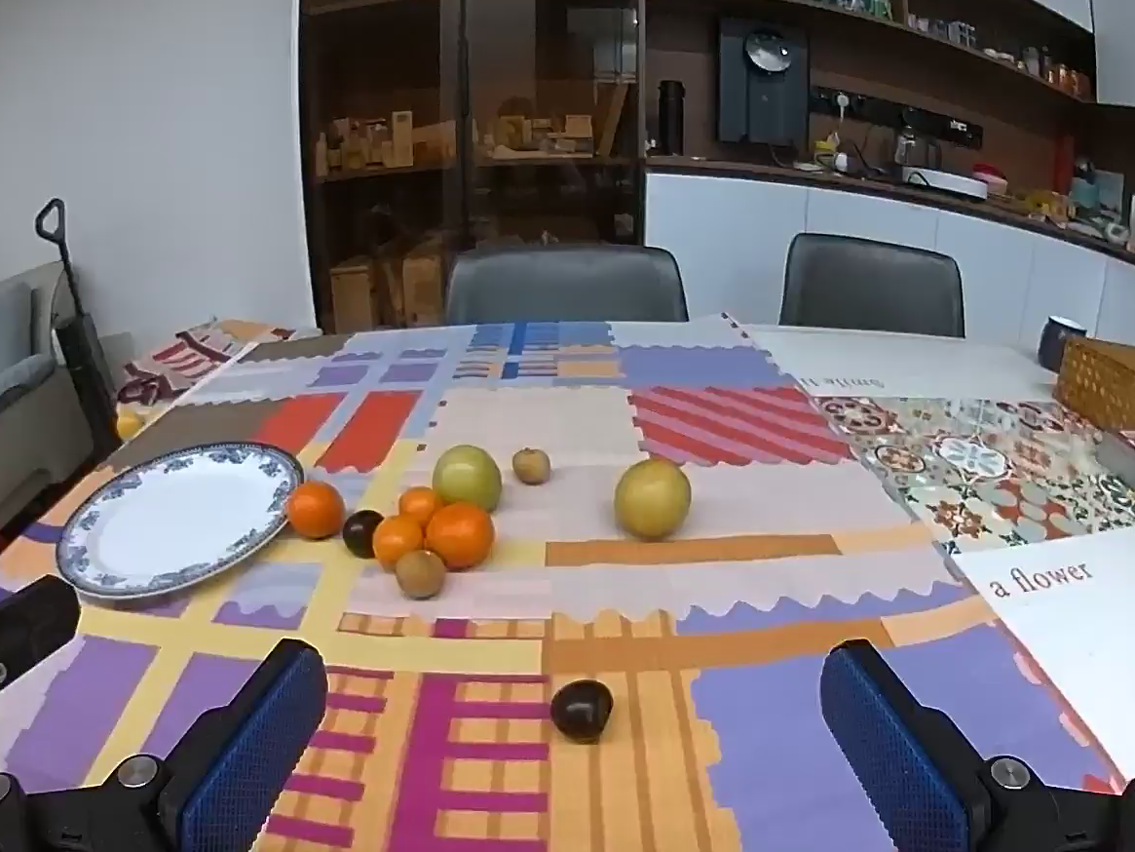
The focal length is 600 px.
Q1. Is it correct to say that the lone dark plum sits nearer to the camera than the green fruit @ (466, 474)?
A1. yes

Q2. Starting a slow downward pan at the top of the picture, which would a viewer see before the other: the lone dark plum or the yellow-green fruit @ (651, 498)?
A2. the yellow-green fruit

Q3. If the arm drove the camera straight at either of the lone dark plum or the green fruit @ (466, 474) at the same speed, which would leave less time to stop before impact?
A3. the lone dark plum

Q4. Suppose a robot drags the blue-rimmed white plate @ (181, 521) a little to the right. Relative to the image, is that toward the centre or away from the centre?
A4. toward the centre

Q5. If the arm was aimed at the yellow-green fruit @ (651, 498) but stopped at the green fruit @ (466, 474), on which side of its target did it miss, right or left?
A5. left

